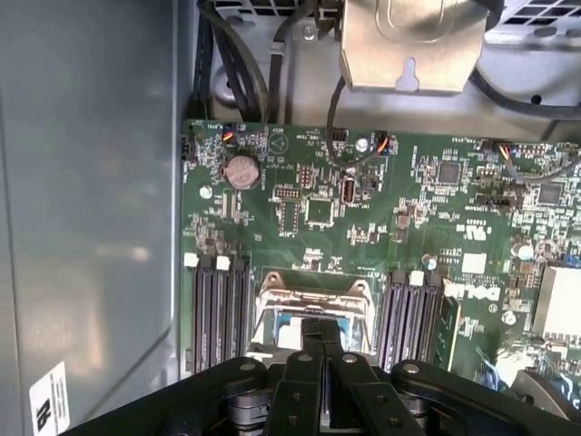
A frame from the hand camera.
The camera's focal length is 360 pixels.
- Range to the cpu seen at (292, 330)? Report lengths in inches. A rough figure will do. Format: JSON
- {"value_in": 9}
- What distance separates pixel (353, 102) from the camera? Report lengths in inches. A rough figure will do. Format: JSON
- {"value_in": 9}
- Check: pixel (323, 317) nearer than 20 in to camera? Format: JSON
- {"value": true}
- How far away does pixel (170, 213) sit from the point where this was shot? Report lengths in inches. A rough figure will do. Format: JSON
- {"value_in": 9}
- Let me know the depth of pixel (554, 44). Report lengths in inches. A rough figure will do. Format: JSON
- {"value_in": 8}
